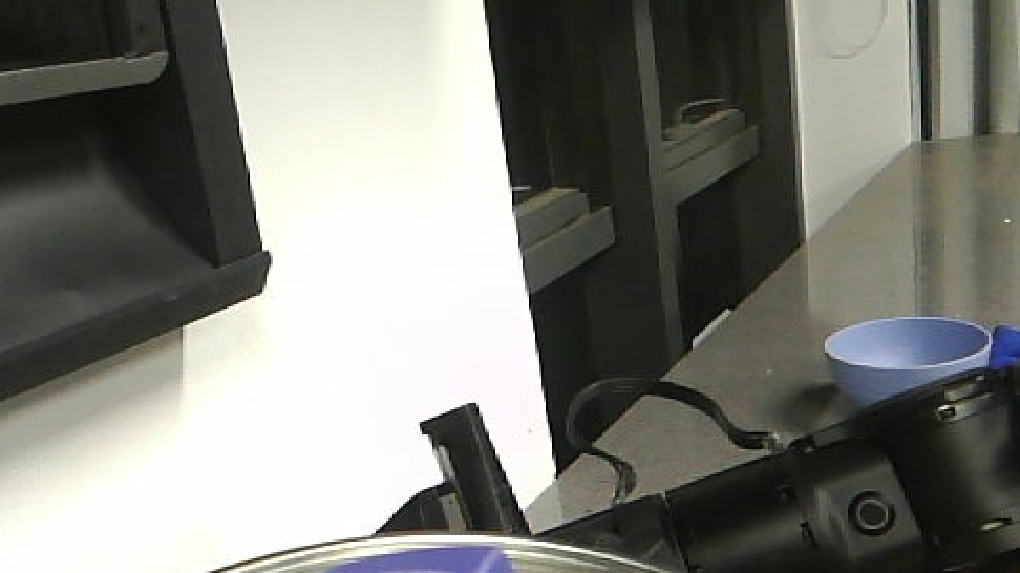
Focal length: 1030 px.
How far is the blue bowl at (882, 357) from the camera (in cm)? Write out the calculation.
True size ≈ 14.8 cm
Edges: (831, 374), (980, 325)
Apparent size = √((980 − 831)² + (374 − 325)²) = 157 px
Depth = focal length × true size / apparent size = 1030 × 14.8 / 157 = 97.1 cm
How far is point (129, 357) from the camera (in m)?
0.565
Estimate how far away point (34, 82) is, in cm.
43.1
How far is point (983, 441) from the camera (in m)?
0.314
